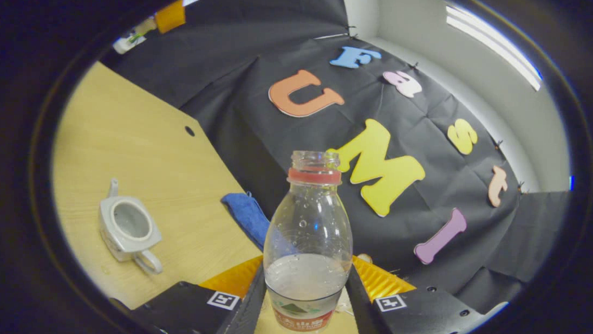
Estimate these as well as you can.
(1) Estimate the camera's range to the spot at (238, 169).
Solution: 72.1 centimetres.
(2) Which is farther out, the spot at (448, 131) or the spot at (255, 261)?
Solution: The spot at (448, 131).
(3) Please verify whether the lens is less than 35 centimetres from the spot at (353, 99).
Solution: No.
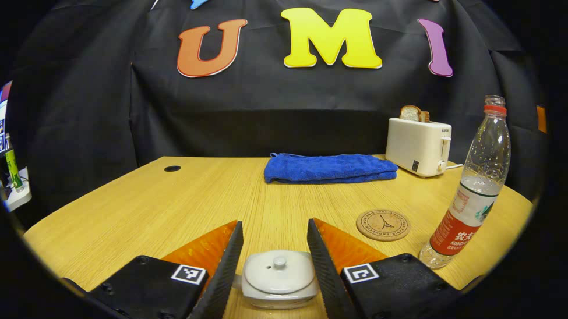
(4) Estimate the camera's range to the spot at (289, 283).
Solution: 8.3 centimetres.
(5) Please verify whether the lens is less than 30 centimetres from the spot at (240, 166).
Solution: No.
